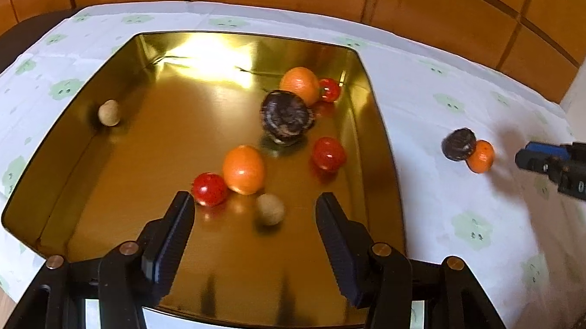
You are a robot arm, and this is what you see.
Input: Which way, left or right, should the dark fruit at <286, 116> be dragged across the image to reach the cloth at <458, 220>?
Output: Right.
Input: Does the dark fruit at <286, 116> need to move down or up in the image so that it reaches the cloth at <458, 220>?
Output: Down.
Input: Is a finger opening of 2 cm wide enough for the dark fruit at <286, 116>?
Output: No.
